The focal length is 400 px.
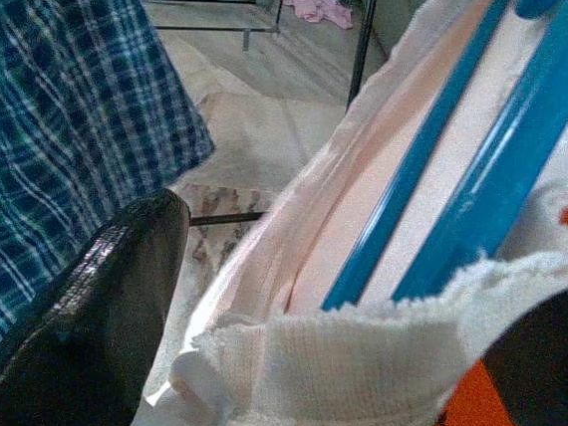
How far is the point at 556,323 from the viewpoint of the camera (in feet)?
0.210

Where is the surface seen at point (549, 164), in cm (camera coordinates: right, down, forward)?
(4.8, -0.9, 7.2)

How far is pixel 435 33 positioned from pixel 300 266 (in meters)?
0.114

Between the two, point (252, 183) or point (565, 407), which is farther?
point (252, 183)

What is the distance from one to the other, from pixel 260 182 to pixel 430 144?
82.9 cm

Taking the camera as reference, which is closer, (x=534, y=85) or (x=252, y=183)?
(x=534, y=85)

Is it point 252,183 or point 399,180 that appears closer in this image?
point 399,180

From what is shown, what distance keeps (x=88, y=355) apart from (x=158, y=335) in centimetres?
2.0

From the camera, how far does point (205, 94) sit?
1040 mm

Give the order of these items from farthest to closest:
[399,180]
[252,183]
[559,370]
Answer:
[252,183]
[399,180]
[559,370]

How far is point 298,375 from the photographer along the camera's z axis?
0.067m

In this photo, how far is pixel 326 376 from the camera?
64 mm

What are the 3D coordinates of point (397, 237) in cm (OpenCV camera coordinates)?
(2.7, 0.6, 9.8)

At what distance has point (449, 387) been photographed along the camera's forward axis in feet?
0.214

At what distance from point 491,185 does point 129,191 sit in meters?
0.418

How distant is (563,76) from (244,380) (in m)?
0.078

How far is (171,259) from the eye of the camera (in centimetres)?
8.8

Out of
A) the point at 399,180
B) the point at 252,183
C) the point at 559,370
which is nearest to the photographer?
the point at 559,370

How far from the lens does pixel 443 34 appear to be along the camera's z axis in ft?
0.517

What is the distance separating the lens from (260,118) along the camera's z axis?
1.030 m

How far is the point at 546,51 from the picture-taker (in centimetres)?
7.2

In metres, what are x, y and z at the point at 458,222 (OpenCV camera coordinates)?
(0.030, 0.002, 0.070)
